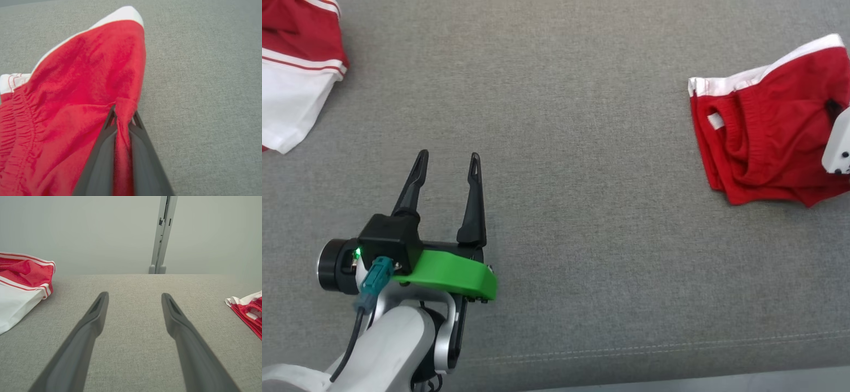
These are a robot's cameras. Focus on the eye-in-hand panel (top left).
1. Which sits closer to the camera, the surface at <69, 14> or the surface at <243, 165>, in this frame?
It's the surface at <243, 165>.
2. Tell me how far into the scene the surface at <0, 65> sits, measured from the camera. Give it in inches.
About 6.6 inches from the camera.
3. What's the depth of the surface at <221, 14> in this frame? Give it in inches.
I'd say 9.7 inches.
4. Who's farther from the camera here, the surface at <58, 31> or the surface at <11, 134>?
The surface at <58, 31>.
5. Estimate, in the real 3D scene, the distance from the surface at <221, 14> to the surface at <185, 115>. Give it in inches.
Around 8.1 inches, point to point.
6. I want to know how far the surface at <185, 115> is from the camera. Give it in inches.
Its depth is about 6.5 inches.
